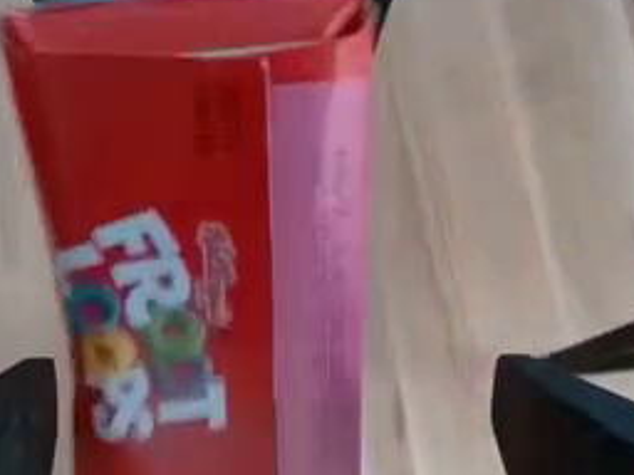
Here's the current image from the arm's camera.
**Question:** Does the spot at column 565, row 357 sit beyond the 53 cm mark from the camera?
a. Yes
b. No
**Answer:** b.

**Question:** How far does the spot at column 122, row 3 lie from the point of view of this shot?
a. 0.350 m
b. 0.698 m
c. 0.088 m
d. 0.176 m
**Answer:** c.

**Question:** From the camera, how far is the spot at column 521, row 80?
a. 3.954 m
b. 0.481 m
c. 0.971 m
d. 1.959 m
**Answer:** b.

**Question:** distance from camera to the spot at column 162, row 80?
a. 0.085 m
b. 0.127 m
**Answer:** a.

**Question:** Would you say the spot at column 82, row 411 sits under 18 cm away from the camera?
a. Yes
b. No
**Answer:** a.

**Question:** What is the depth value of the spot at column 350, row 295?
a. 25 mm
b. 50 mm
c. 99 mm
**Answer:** c.

